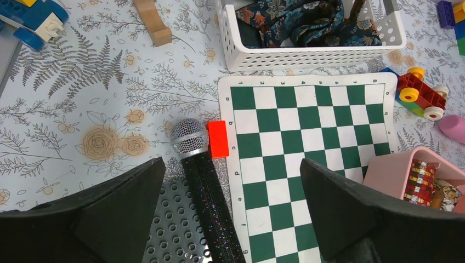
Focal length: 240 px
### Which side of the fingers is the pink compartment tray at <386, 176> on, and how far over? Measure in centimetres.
right: 24 centimetres

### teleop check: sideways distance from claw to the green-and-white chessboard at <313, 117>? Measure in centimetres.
right: 14 centimetres

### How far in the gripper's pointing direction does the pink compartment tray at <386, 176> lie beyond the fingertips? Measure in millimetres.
approx. 99 millimetres

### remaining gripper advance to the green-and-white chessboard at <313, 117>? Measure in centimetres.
approx. 20 centimetres

